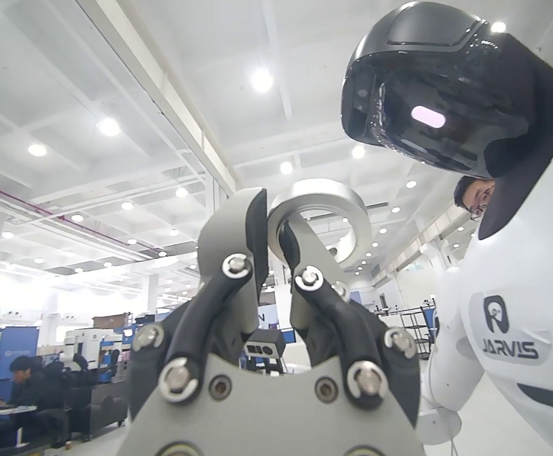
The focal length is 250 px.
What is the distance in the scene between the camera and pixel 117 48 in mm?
3182

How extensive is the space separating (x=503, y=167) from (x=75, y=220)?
8540 mm

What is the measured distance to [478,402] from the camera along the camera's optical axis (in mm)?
2923

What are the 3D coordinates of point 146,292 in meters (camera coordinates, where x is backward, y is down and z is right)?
(-7.313, 1.919, -3.831)

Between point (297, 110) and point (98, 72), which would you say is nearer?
point (98, 72)

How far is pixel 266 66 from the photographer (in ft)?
14.27

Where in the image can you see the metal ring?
[322, 193]

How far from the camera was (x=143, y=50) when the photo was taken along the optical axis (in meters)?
3.54

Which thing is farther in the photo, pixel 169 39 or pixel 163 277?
pixel 163 277

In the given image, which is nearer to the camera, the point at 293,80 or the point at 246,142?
the point at 293,80

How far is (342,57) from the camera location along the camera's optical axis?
427.5cm

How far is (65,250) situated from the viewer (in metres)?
6.93

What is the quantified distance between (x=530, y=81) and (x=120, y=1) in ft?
15.83

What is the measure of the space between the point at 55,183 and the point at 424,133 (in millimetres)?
7513

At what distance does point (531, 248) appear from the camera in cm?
19.0

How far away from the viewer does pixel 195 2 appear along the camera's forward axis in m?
3.40

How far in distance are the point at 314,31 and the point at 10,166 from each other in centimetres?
677.1

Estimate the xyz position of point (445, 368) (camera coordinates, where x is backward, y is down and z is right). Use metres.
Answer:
(-0.452, 0.255, 0.307)
